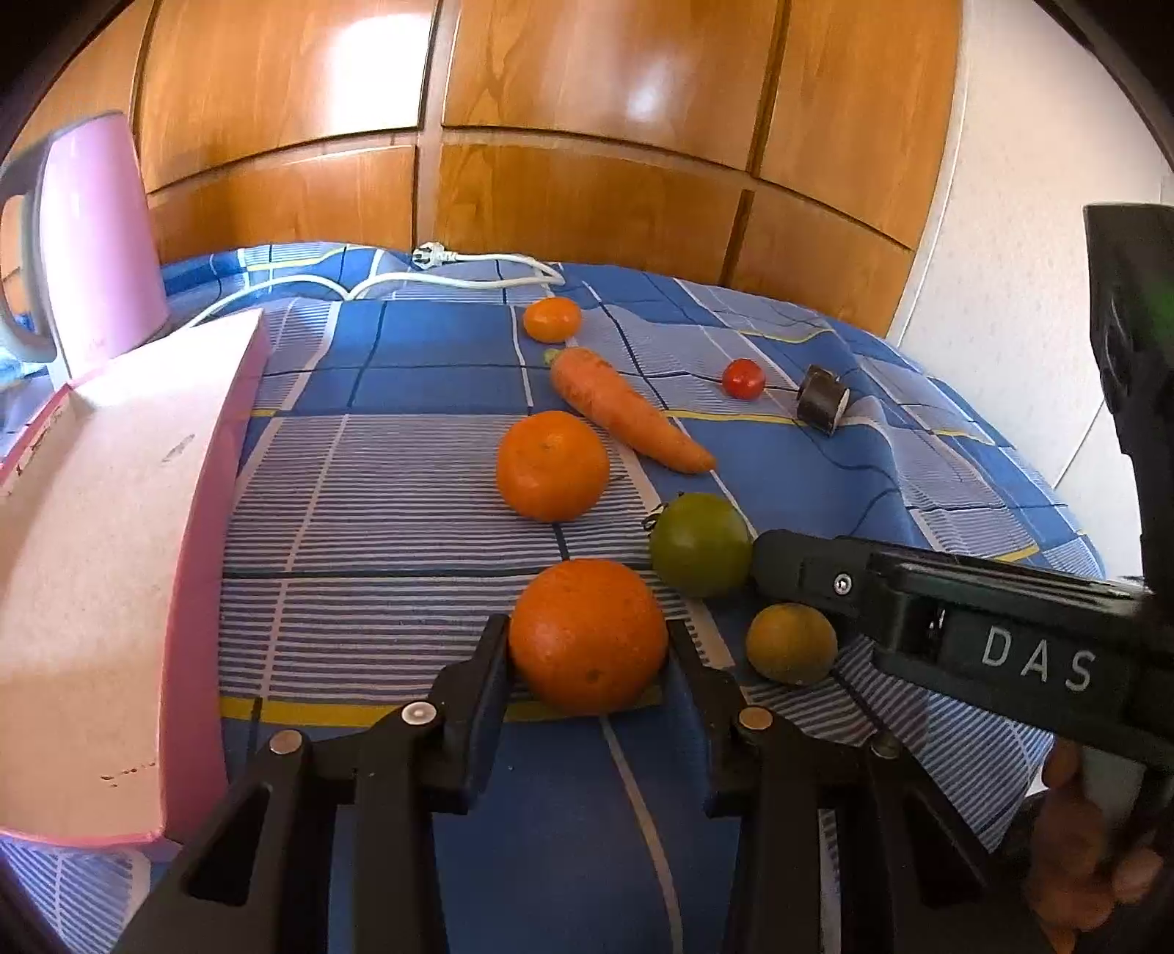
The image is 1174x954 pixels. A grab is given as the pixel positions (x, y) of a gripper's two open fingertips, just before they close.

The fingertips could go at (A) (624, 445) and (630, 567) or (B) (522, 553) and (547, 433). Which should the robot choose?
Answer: B

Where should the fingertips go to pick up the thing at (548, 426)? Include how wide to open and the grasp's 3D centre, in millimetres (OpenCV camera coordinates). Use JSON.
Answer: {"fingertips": [[460, 467], [637, 477]], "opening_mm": 69, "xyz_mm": [-13, -15, 173]}

